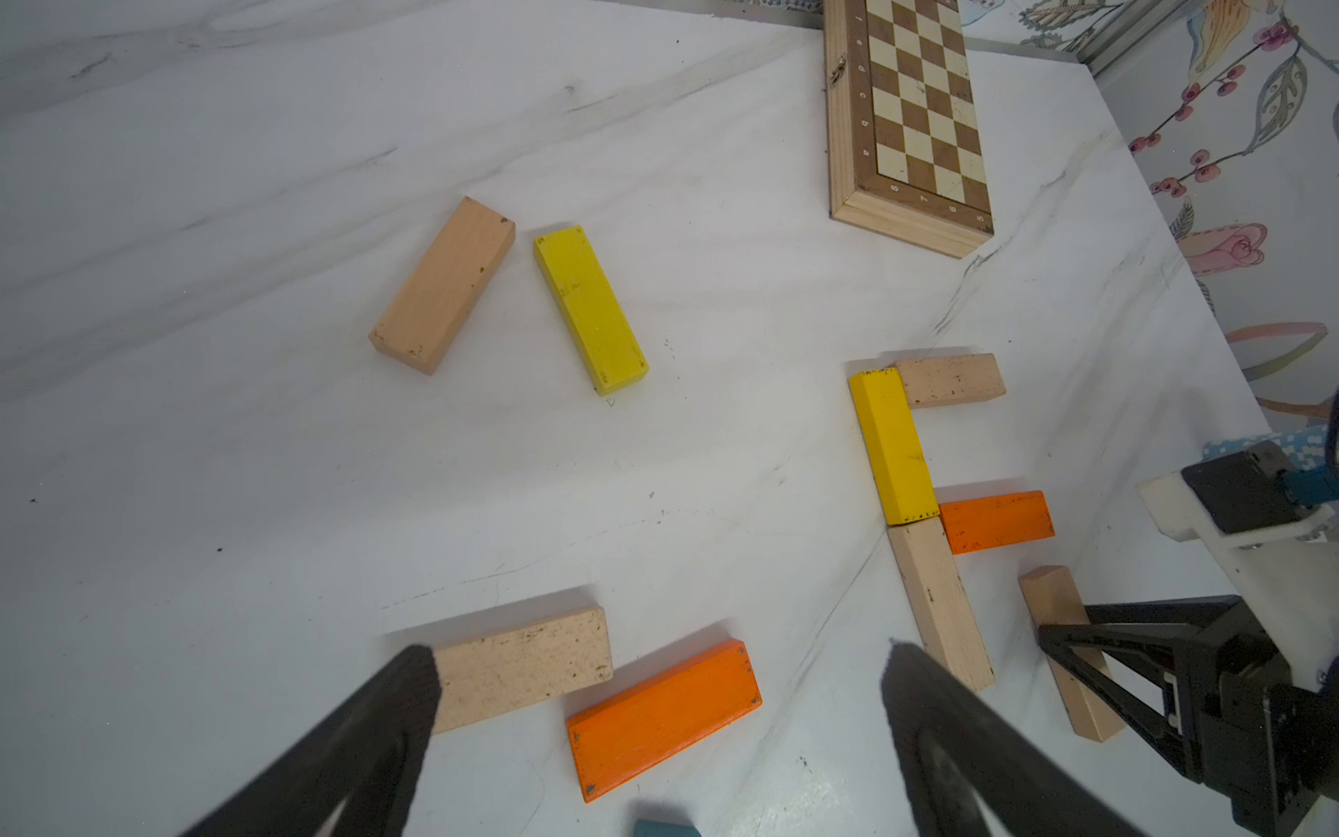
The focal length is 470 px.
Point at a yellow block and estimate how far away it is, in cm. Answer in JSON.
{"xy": [588, 303], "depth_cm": 25.5}
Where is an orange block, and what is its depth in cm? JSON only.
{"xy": [694, 699], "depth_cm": 21.6}
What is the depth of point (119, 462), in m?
0.19
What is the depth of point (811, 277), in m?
0.32
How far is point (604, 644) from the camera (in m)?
0.21
